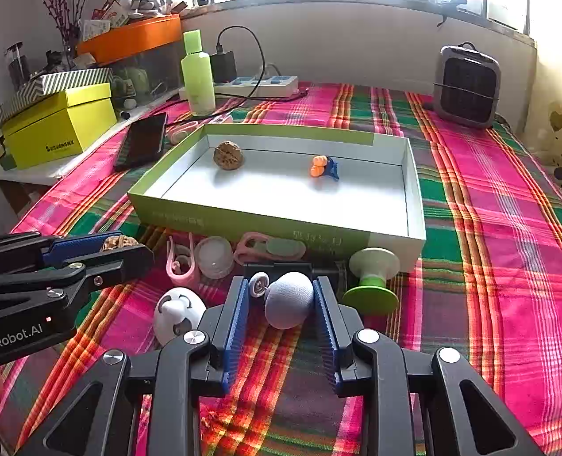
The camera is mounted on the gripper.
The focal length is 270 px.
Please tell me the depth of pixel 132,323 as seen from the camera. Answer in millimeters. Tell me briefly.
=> Estimated at 164 millimeters.
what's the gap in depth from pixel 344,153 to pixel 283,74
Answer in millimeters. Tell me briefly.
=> Estimated 325 millimeters.
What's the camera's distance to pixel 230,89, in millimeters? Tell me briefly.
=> Roughly 479 millimeters.
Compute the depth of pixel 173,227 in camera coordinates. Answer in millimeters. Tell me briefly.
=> Roughly 227 millimeters.
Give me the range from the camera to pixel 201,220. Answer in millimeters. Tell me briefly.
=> Maybe 205 millimeters.
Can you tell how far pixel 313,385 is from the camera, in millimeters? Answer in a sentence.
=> Pixel 313,385 sits about 132 millimeters away.
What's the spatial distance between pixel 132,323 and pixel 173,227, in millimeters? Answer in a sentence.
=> I'd say 93 millimeters.
